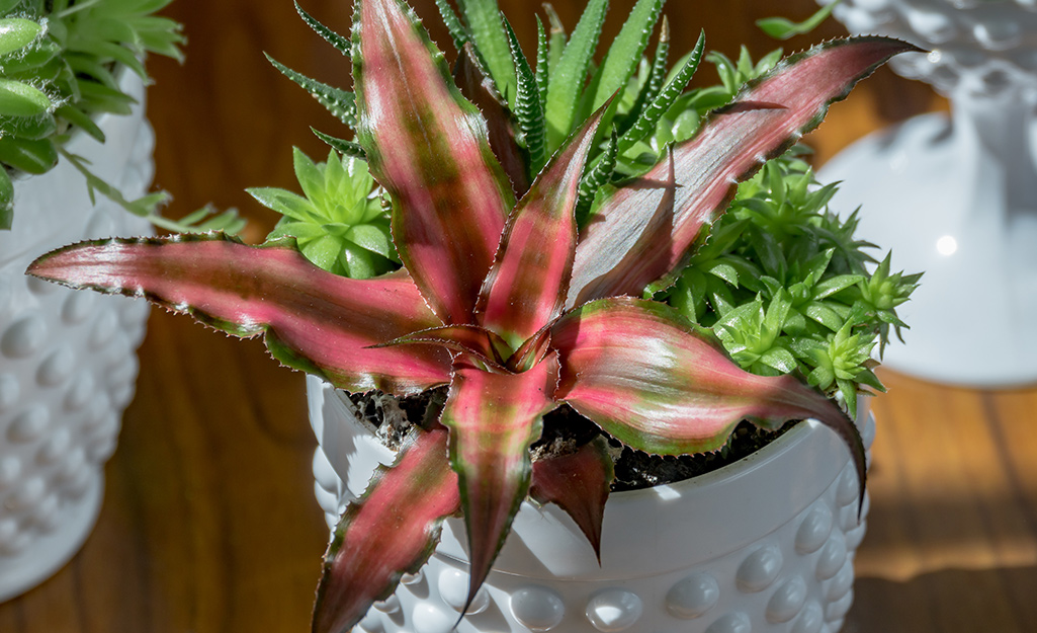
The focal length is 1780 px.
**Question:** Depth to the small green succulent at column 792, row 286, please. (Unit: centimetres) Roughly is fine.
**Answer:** roughly 35cm

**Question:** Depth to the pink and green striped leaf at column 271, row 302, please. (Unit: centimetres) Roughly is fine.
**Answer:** roughly 32cm

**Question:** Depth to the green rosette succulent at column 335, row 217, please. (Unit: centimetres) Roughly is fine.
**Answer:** roughly 36cm

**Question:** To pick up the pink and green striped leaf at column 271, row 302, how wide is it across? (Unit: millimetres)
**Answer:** roughly 20mm

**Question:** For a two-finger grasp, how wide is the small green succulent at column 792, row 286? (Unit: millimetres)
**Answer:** roughly 46mm

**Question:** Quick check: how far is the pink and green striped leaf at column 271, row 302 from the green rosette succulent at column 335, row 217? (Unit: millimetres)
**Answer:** roughly 42mm

